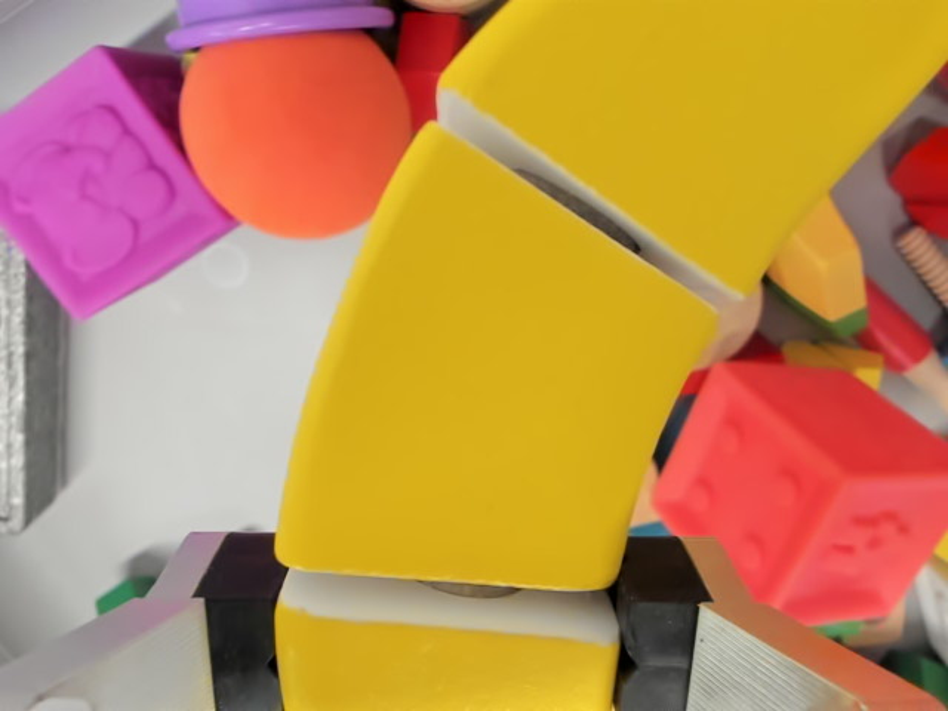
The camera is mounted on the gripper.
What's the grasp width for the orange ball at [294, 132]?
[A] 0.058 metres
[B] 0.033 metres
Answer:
[A] 0.058 metres
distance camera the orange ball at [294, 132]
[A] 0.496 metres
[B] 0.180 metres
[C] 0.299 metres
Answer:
[B] 0.180 metres
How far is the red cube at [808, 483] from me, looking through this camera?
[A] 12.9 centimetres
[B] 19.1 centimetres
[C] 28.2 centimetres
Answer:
[B] 19.1 centimetres
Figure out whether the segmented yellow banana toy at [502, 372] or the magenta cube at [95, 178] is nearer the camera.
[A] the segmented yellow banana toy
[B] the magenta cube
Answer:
[A] the segmented yellow banana toy
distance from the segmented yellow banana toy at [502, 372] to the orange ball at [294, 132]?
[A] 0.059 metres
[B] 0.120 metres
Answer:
[B] 0.120 metres
